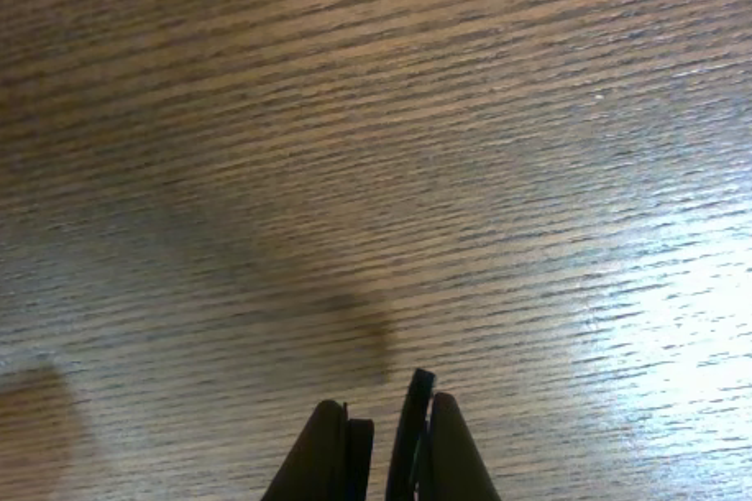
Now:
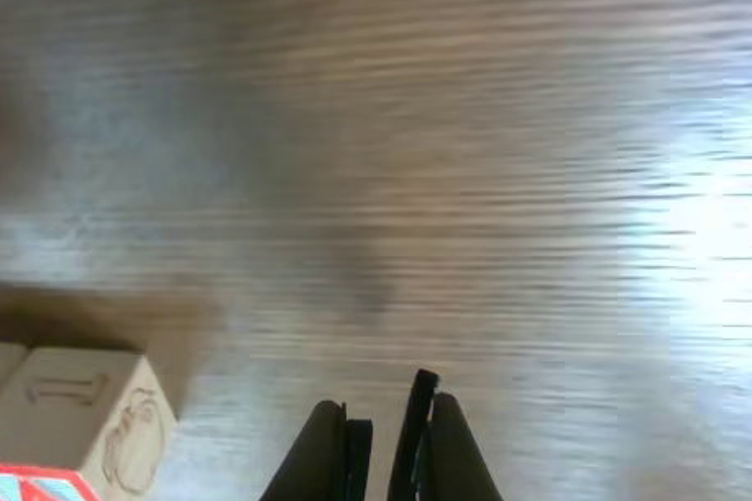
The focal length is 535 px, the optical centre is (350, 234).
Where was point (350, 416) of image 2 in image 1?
on the gripper
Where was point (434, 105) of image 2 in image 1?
[270, 195]
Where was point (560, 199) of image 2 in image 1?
[395, 261]
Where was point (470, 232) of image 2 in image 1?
[329, 305]
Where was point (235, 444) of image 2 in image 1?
out of view
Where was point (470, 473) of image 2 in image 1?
on the gripper
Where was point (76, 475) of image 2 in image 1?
out of view
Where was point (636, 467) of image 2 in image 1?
out of view
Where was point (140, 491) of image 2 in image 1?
out of view
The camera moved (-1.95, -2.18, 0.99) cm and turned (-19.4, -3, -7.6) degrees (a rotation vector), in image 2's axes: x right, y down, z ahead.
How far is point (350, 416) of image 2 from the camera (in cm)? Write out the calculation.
Same point in image 1: it moves with the camera, so can't triangulate
Depth ≈ 13.4 cm
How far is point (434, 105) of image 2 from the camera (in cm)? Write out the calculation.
Same point in image 1: (270, 195)
Lens distortion: small
With the camera's turn undone = (270, 195) rotated by (19.4, 3, 7.6) degrees = (312, -8)
Disparity in x = 312 − 434 = -122 px
Pixels from centre = 312 − 350 = -38 px
Depth = (focal length × move right − pixels from centre × move ahead) ÷ disparity = (535 × (-1.95) − (-38) × 0.99) ÷ (-122) = (-1043.25 − (-37.62)) ÷ (-122) = -1005.63 ÷ (-122) = 8.2 cm
